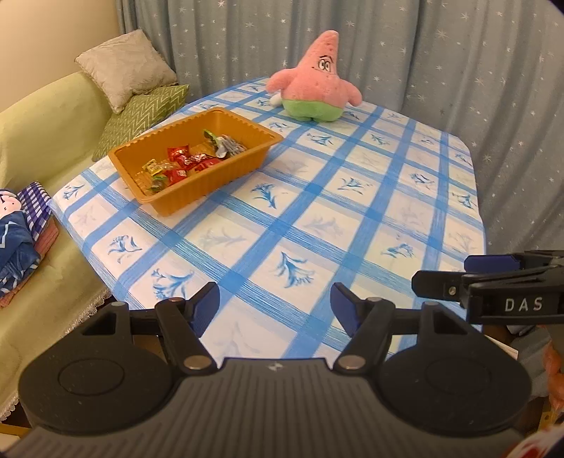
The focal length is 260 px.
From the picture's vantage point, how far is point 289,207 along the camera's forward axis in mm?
429

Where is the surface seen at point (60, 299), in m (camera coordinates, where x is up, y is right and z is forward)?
(-0.289, -0.817, 0.718)

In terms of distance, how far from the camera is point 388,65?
685mm

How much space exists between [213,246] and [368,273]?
0.730ft

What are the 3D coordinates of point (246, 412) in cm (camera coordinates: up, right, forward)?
(-3.9, -0.6, 4.4)

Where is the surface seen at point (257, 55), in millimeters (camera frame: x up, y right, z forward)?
(708, -78, 949)

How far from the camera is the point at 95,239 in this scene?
1.189 feet

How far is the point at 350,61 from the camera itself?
0.83m

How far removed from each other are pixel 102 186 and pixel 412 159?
698 millimetres

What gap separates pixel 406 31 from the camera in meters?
0.57

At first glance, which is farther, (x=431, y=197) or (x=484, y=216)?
(x=484, y=216)

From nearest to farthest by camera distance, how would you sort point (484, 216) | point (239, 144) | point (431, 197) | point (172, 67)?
point (431, 197)
point (239, 144)
point (484, 216)
point (172, 67)

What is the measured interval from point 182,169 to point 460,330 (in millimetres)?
481

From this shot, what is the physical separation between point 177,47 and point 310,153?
1.11 meters

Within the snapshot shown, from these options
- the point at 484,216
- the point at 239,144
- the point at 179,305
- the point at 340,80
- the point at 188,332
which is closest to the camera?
the point at 188,332

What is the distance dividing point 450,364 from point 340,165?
1.653ft

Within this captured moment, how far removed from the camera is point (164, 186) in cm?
44.0

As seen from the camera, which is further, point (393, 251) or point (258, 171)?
point (258, 171)

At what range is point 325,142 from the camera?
1.902 ft

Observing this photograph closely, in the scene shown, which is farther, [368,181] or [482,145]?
[482,145]

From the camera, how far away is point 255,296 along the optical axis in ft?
1.04

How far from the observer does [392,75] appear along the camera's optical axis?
2.293 ft

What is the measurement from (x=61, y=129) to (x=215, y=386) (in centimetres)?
142.4
